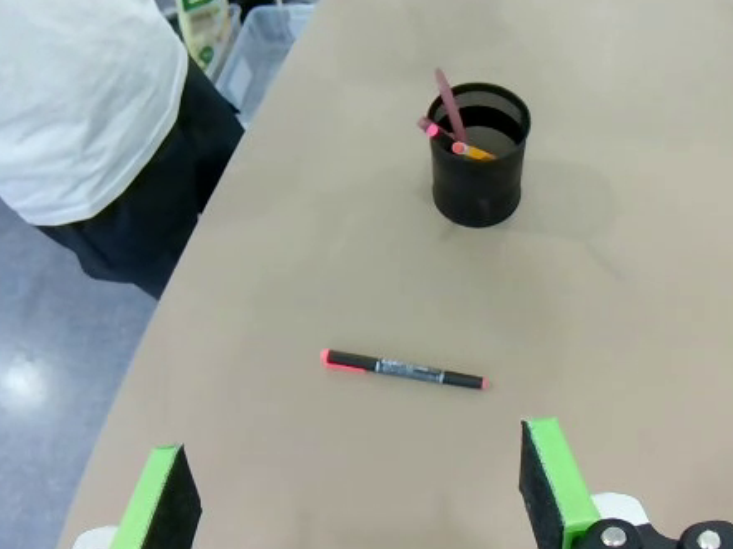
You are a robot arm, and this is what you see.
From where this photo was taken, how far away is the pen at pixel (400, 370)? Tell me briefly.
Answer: Around 47.8 centimetres.
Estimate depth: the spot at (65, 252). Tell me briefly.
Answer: Somewhere near 180.0 centimetres.
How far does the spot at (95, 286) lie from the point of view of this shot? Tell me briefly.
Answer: Roughly 172.3 centimetres from the viewpoint.
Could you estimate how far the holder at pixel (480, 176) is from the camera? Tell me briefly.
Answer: Around 46.8 centimetres.
